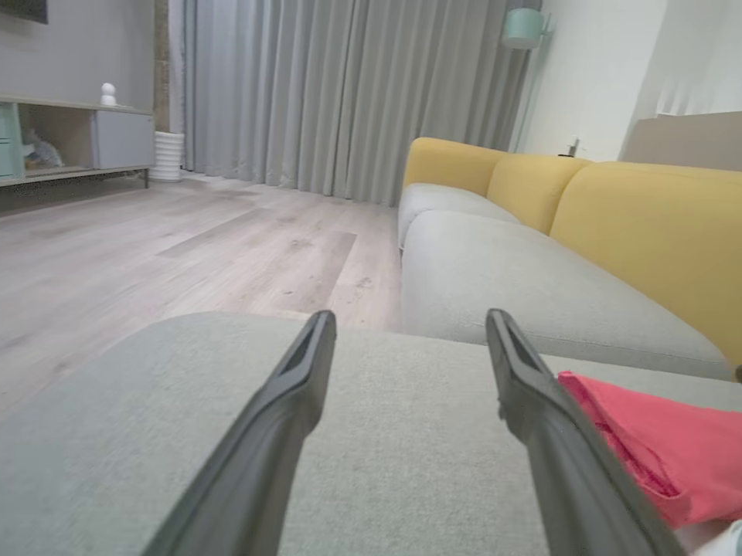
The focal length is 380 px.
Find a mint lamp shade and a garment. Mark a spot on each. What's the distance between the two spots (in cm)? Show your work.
Mint lamp shade: pixel (524, 20), depth ≈ 266.1 cm
Garment: pixel (713, 466), depth ≈ 23.1 cm
Offset in the image plane ≈ 218.5 cm
Depth offset = 266.1 − 23.1 = 243.0 cm
Straight-line distance = √(offset in the image plane² + depth offset²) = √(218.5² + 243.0²) = 326.8 cm
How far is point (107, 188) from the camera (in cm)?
232.8
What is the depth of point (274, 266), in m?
1.603
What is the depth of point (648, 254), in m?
1.000
